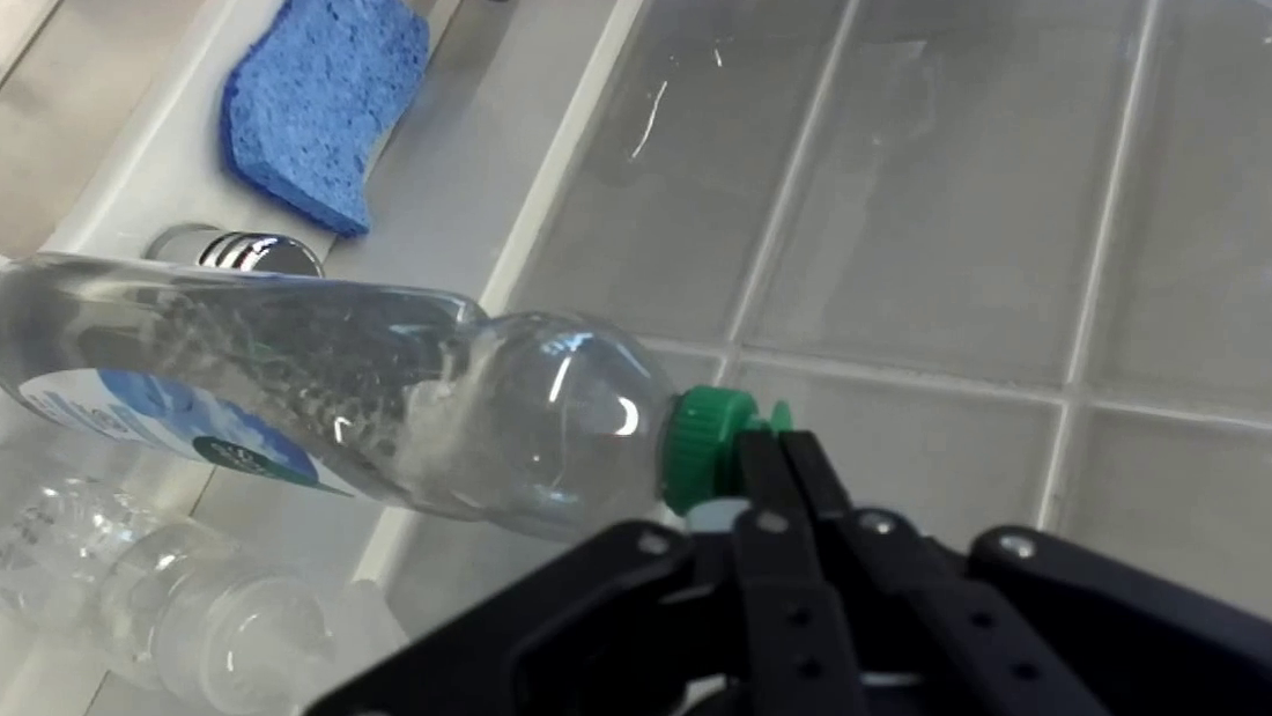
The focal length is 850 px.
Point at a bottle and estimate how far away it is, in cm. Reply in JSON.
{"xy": [132, 582], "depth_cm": 24.5}
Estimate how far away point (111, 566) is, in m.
0.251
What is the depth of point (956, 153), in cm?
27.9
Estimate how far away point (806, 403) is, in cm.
26.4
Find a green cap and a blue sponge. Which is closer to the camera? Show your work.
Green cap: pixel (718, 412), depth ≈ 17.4 cm
Blue sponge: pixel (327, 76), depth ≈ 35.3 cm
Compare the depths: 17.4 < 35.3
Closer: green cap
